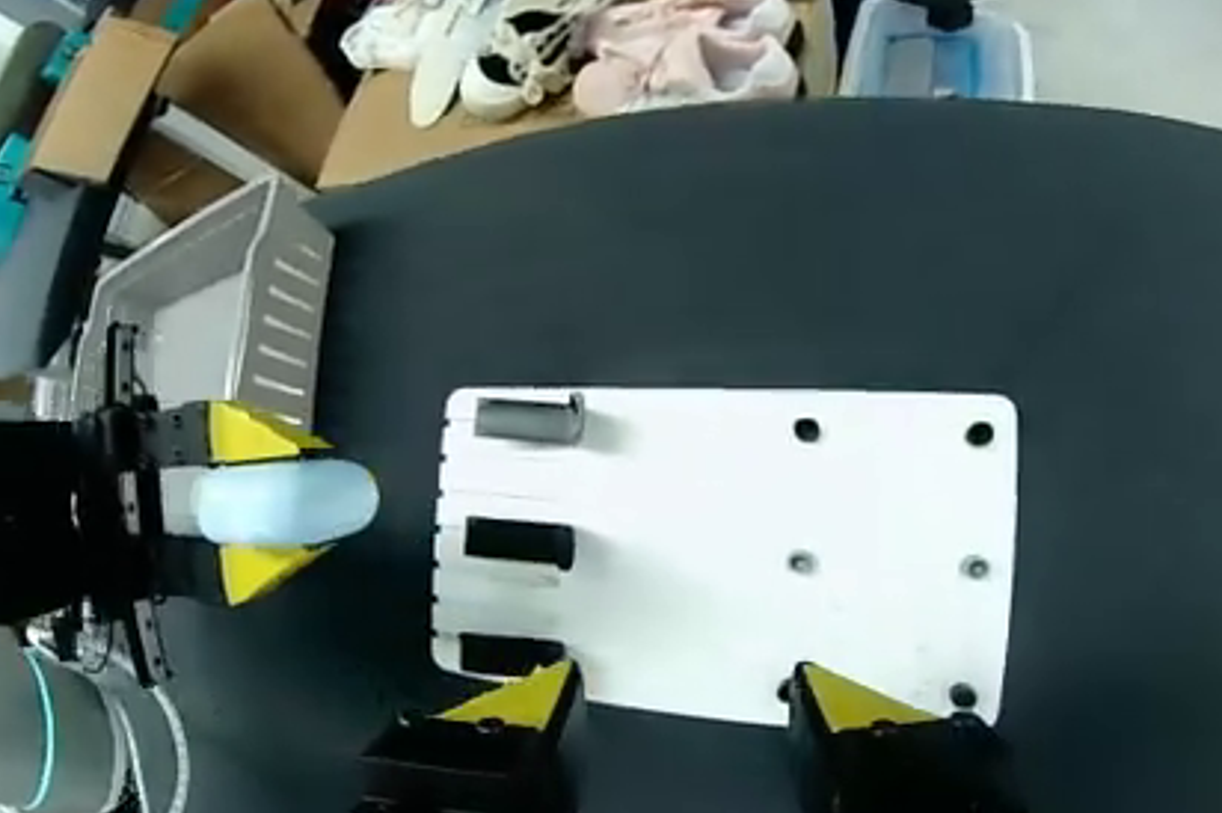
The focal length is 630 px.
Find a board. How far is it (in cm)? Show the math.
Location: (734, 547)
Edge pixels: (722, 719), (727, 389)
Span in the image = √((727 - 722)² + (719 - 389)²) = 330 px
Real span ≈ 16.0 cm
Depth = focal length × real span / span in the image = 630 × 16.0 / 330 = 30.5 cm
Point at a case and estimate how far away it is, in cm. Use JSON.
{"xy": [286, 505], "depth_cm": 14.1}
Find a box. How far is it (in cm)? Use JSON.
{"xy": [218, 295], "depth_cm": 43.9}
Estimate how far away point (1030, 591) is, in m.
0.26
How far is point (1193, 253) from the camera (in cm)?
25.3
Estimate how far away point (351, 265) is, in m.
0.39
